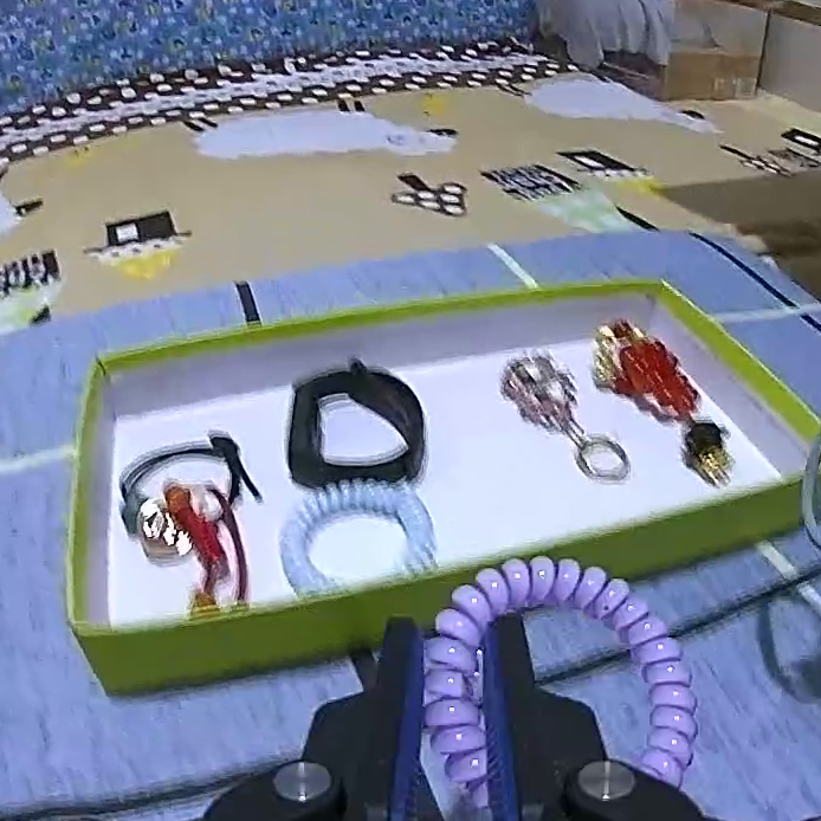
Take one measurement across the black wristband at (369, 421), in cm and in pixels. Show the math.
Real size ≈ 5.3 cm
Edges: (290, 427), (423, 418)
Size in the image = √((423 − 290)² + (427 − 418)²) = 133 px
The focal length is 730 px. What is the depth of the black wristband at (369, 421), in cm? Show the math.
Depth = focal length × real size ÷ size in the image = 730 × 5.3 ÷ 133 = 29.1 cm
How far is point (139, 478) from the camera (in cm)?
27.0
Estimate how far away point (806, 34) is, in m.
1.152
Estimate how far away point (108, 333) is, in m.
0.361
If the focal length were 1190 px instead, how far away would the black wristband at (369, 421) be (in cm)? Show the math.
Depth = focal length × real size ÷ size in the image = 1190 × 5.3 ÷ 133 = 47.4 cm
